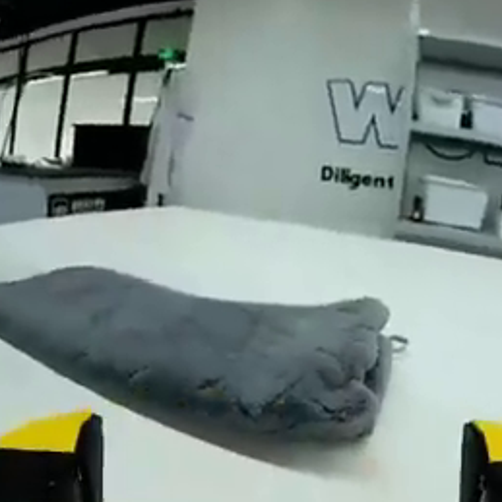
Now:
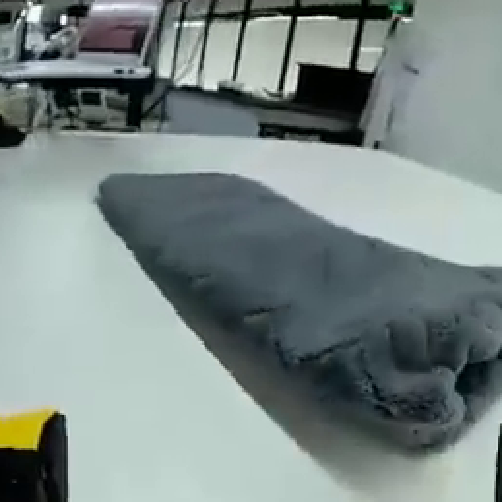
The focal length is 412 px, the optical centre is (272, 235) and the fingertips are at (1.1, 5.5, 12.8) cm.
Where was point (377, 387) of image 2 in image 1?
[324, 406]
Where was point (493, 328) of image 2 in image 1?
[371, 345]
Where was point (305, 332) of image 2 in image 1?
[254, 389]
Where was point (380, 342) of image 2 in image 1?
[313, 377]
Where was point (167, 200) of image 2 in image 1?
[47, 304]
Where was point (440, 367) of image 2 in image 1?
[352, 380]
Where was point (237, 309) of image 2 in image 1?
[184, 388]
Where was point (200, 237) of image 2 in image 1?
[110, 334]
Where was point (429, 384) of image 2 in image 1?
[353, 392]
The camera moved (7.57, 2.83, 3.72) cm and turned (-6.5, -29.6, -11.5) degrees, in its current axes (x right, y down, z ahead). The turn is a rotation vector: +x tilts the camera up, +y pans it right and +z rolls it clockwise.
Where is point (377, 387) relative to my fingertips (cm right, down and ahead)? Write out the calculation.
Same point in image 1: (324, 406)
Lens distortion: noticeable, but triangulation still works here
Without the rotation = (324, 406) rotated by (6.5, 29.6, 11.5) degrees = (528, 413)
Parallax in x = 528 - 377 = 151 px
Pixels from centre = 528 - 272 = 256 px
Depth = (focal length × move right - pixels from centre × move ahead) / parallax = (412 × 7.57 - 256 × 3.72) / 151 = (3118.84 - 952.32) / 151 = 2166.52 / 151 = 14.3 cm
Right of the camera ≈ 4.0 cm
Down from the camera ≈ 5.7 cm
From the fingertips = (right, down, depth) - fingertips = (4.0, 5.7, 14.3) - (1.1, 5.5, 12.8) = (2.9, 0.2, 1.5) cm
Between the fingers? no
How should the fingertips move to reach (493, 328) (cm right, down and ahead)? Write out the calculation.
Same point in image 1: (371, 345)
Lens distortion: too large to triangulate
Depth by eye ≈ 17.0 cm
Right of the camera ≈ 10.4 cm
Down from the camera ≈ 4.4 cm
From the fingertips = (right, down, depth) - fingertips = (10.4, 4.4, 17.0) - (1.1, 5.5, 12.8) = (9.3, -1.1, 4.2) cm
Between the fingers? no
